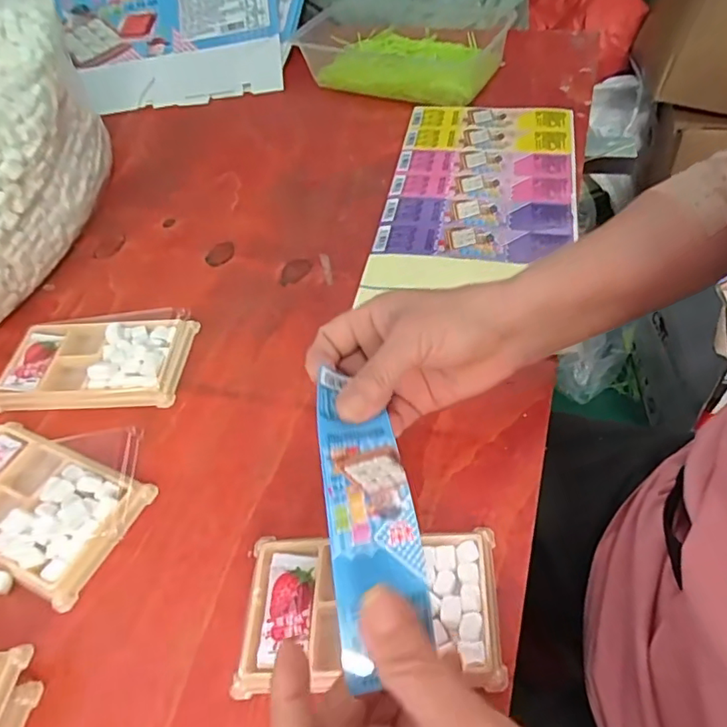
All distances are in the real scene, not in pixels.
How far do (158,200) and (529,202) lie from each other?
36.6cm

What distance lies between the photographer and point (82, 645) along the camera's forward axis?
12.23 inches

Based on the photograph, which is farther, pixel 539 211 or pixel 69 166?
pixel 69 166

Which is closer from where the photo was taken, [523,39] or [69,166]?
[69,166]

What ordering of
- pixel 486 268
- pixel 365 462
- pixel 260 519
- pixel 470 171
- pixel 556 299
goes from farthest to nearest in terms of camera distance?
pixel 470 171 > pixel 486 268 > pixel 260 519 > pixel 556 299 > pixel 365 462

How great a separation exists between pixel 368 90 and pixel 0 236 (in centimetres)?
39.9

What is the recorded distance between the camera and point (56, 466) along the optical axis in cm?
37.9

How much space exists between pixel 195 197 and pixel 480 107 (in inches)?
12.33

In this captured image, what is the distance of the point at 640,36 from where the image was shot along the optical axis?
95.8 cm

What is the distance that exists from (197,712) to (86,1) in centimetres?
82.9

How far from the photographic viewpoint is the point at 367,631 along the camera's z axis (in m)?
0.187

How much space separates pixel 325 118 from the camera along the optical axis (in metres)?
0.611

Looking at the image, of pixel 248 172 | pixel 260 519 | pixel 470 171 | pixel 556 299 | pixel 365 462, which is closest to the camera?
pixel 365 462

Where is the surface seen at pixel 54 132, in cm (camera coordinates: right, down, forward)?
(-26.0, -19.7, 49.0)

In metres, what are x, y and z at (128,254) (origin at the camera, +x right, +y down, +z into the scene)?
(-0.212, -0.099, 0.518)

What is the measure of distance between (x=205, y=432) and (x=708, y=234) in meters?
0.352

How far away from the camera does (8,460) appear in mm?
378

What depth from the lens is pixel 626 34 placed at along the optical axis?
3.180ft

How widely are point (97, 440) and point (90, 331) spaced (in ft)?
0.395

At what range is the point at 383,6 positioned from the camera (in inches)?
29.22

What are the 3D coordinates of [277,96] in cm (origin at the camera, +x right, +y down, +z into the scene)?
(-10.0, -32.1, 66.0)

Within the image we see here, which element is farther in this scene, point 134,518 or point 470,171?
point 470,171

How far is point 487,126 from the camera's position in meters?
0.543
